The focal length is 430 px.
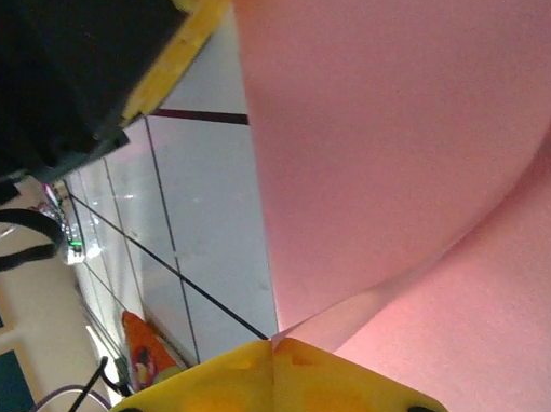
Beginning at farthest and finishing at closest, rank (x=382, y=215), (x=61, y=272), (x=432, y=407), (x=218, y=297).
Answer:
1. (x=61, y=272)
2. (x=218, y=297)
3. (x=382, y=215)
4. (x=432, y=407)

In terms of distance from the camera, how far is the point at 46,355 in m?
0.686

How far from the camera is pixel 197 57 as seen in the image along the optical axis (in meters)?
0.165

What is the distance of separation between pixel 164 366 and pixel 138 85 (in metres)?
0.243

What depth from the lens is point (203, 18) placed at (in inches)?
4.50

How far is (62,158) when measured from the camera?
0.346 ft

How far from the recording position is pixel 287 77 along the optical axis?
0.129 metres

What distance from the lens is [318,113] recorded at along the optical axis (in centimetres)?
12.4

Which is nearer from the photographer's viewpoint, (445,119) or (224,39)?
(445,119)

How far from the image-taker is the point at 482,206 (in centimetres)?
9.3

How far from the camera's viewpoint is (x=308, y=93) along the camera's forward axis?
0.407ft

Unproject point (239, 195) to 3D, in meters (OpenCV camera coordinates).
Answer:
(-0.015, -0.004, 0.174)

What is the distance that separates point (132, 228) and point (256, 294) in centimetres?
16.0

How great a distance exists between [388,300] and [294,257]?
0.137 feet

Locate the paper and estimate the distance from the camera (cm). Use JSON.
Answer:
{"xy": [403, 104], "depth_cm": 10.1}

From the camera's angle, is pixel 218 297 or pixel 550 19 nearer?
pixel 550 19

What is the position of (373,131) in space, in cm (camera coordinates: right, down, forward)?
(2.5, -1.9, 11.0)

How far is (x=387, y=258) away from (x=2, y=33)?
0.363 ft
